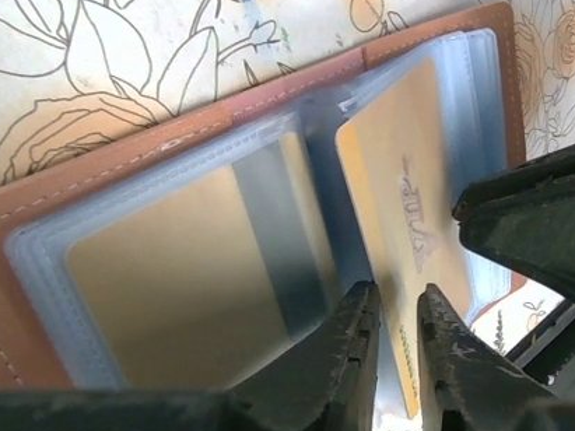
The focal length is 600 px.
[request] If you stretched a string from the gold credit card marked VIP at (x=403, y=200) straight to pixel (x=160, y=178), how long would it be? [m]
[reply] 0.067 meters
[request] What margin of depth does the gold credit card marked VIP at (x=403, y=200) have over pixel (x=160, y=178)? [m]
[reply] 0.039 meters
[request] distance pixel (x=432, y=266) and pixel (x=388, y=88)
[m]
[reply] 0.056 meters
